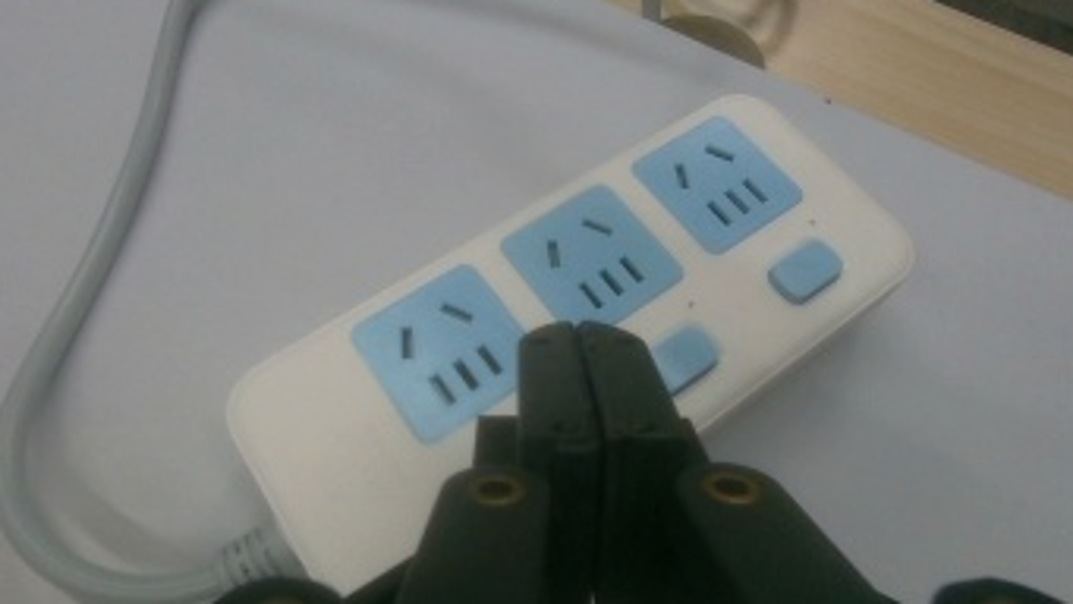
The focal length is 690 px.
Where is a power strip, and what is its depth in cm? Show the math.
Position in the image: (719, 246)
Opposite edges: (277, 515), (851, 182)
Size in pixels = √((851 − 277)² + (515 − 182)²) = 664 px
True size ≈ 16.4 cm
Depth = focal length × true size ÷ size in pixels = 690 × 16.4 ÷ 664 = 17.0 cm
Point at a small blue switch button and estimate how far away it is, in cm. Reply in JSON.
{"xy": [810, 268], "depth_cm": 16.8}
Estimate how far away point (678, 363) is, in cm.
15.8
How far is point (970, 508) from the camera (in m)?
0.177
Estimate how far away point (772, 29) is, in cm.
27.5
